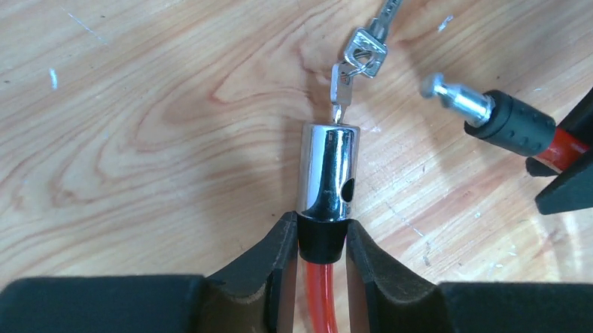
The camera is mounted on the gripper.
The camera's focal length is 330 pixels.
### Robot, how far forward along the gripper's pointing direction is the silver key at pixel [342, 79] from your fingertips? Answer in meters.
About 0.046 m

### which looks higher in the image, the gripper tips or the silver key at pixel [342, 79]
The silver key at pixel [342, 79]

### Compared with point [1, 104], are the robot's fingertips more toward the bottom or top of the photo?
Bottom

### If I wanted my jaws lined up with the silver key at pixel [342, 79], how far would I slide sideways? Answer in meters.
Right: 0.007 m

